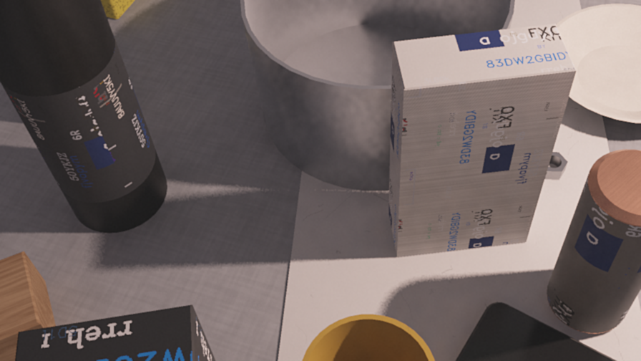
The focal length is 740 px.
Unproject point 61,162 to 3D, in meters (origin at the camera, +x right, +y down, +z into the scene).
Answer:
(-0.175, -0.012, 0.503)

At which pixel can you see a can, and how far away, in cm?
[601,248], 41.8 cm

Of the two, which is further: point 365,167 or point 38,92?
point 365,167

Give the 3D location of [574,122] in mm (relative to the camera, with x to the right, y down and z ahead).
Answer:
(207, -48, 606)

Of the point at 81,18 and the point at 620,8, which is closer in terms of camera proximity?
the point at 81,18

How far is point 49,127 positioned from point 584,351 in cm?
37.2

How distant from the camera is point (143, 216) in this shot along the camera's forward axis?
1.863ft

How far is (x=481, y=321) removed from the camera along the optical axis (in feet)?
1.622

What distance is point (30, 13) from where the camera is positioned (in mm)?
413

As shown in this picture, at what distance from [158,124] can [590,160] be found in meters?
0.357

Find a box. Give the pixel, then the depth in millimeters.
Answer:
(473,135), 438 millimeters

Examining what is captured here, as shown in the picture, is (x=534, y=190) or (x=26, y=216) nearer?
(x=534, y=190)

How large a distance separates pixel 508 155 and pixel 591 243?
73mm

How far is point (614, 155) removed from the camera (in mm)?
414

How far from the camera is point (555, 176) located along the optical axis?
56.9 cm

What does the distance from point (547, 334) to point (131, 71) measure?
425mm

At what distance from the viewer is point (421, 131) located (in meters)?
0.430

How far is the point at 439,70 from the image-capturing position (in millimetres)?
408

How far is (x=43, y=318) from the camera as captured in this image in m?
0.493
